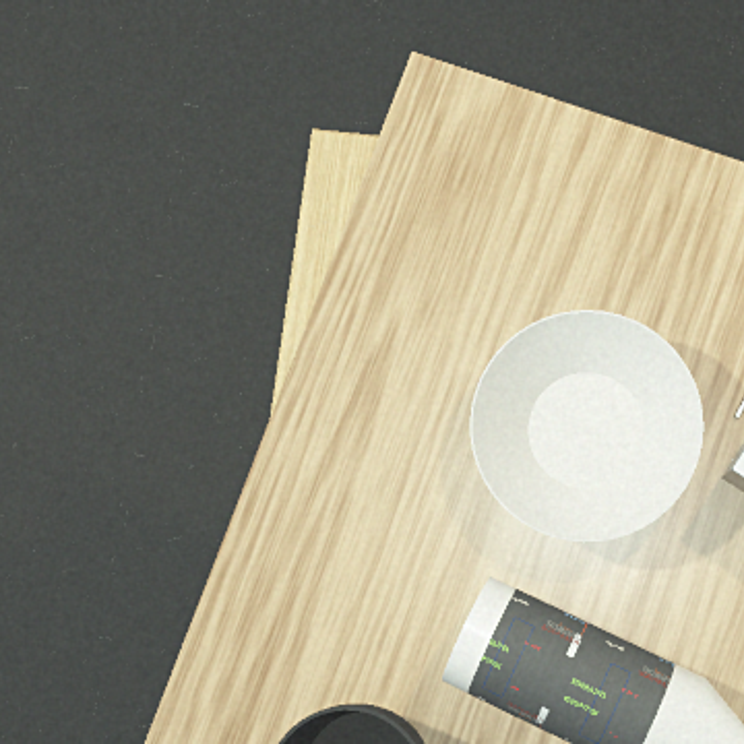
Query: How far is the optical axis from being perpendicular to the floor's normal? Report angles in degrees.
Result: 78
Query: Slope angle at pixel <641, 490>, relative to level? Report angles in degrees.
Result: 44
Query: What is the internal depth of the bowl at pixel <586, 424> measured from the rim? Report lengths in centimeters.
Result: 2.8
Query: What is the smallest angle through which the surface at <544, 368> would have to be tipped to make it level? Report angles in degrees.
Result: 43
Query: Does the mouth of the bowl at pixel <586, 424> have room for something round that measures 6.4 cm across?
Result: yes
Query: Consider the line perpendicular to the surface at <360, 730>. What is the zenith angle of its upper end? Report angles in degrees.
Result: 0
